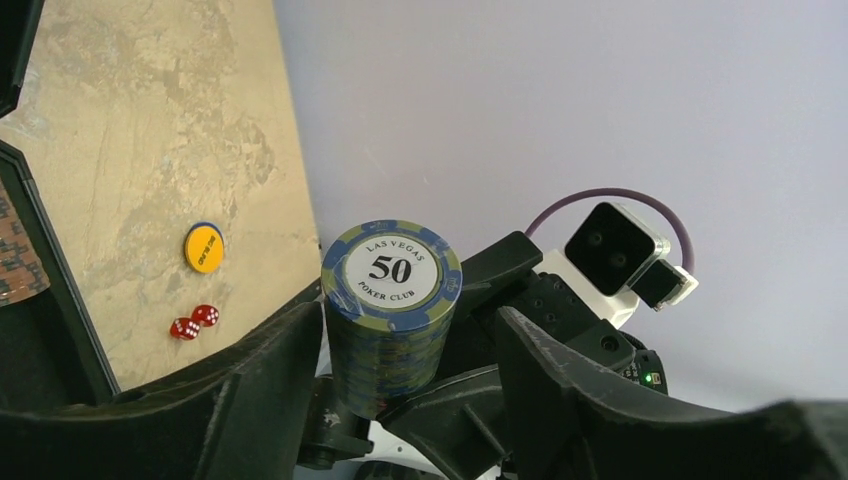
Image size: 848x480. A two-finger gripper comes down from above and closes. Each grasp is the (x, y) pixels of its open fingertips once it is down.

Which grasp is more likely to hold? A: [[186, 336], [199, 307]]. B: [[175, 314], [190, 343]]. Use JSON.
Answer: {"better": "B", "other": "too_narrow"}

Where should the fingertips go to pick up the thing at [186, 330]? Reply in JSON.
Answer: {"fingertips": [[178, 353], [206, 291]]}

